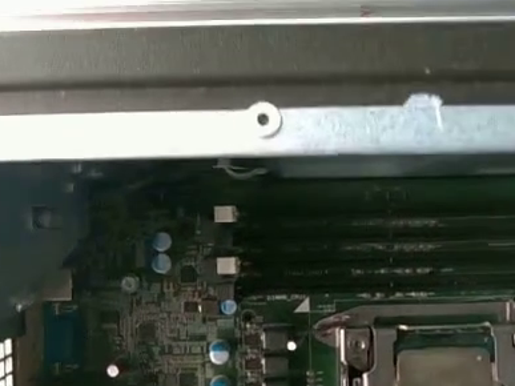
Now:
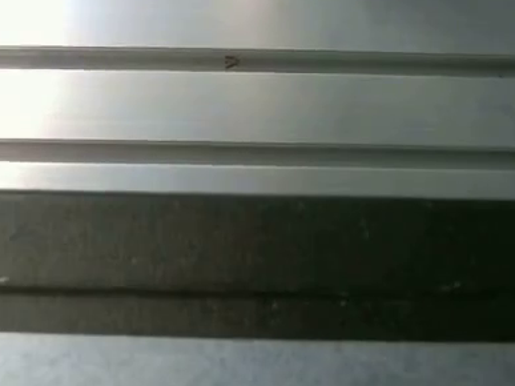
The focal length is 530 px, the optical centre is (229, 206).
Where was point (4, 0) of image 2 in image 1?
out of view
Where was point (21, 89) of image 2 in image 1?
hidden
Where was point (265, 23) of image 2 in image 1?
out of view
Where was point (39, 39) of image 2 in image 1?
out of view
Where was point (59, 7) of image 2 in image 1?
out of view
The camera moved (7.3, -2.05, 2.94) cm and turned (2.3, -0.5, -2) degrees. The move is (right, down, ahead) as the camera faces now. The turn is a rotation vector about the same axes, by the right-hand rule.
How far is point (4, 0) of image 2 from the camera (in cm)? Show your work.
Match in image 1: out of view, so can't triangulate
Estimated depth ≈ 22.5 cm
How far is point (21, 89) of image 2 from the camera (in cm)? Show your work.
Match in image 1: hidden, so can't triangulate
Estimated depth ≈ 22.1 cm
